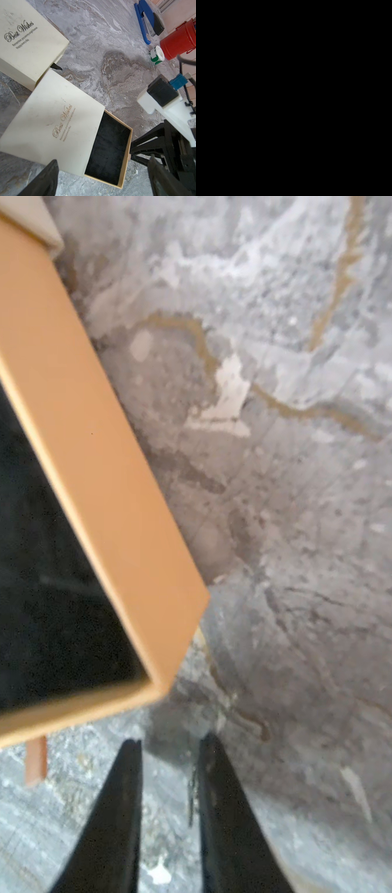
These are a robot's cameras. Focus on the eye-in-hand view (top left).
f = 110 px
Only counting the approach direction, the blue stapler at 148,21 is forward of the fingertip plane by 38.3 centimeters.
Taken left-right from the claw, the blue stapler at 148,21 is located 15.3 centimeters right.
